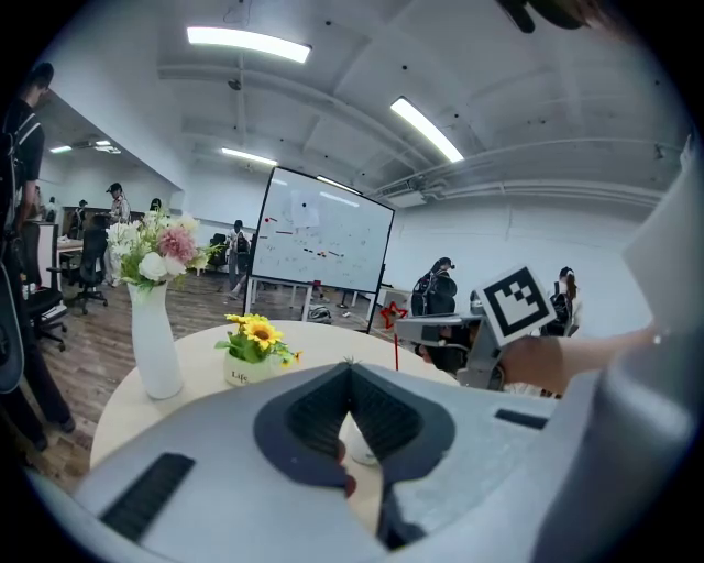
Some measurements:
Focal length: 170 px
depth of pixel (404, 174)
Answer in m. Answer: 3.39
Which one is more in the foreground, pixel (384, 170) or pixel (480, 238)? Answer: pixel (480, 238)
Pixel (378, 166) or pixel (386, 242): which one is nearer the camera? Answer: pixel (386, 242)
